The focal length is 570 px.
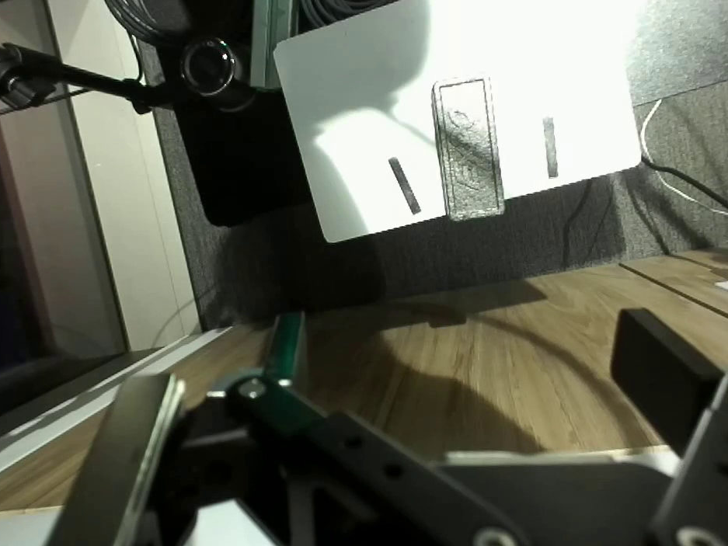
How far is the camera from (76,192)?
5.066 ft

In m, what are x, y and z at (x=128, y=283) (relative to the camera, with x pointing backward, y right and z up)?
(-1.562, -0.647, -0.030)

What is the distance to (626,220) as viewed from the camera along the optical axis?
49.27 inches

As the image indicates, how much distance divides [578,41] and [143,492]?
52.6cm

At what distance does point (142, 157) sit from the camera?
152.3cm

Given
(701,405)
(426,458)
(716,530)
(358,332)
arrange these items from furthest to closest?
(358,332)
(426,458)
(701,405)
(716,530)

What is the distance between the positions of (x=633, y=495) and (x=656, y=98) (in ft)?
1.769

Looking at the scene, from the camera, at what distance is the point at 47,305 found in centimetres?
158.3

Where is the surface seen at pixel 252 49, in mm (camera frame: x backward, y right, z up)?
(-584, -115, 229)

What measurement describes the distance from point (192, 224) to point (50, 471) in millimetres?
871

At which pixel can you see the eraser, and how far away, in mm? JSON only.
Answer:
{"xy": [468, 149], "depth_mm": 507}

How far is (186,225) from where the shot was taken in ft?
4.892

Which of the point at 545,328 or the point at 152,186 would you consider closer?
the point at 545,328

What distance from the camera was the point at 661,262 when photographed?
1.163 meters

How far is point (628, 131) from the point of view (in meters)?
0.497

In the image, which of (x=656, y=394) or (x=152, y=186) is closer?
(x=656, y=394)

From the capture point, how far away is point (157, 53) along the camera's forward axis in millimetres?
624

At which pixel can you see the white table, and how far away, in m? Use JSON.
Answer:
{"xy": [361, 85], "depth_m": 0.547}

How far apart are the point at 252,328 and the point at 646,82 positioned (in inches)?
43.00
